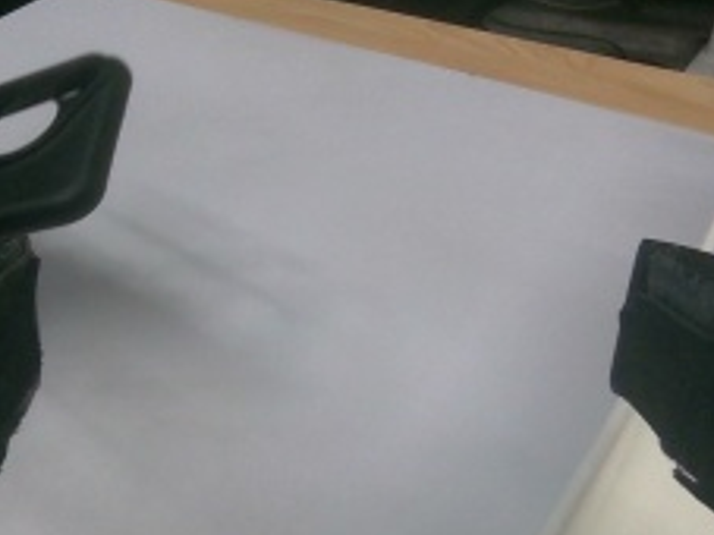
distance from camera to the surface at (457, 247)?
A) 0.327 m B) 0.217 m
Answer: A
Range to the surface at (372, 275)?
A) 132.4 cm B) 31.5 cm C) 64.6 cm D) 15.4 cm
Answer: B
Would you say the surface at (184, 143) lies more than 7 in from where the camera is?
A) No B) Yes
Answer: B
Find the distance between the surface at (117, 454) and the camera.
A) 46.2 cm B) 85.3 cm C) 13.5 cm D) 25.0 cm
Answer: D
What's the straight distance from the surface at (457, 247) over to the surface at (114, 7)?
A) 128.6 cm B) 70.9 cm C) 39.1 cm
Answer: C
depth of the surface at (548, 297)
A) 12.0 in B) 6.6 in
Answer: A
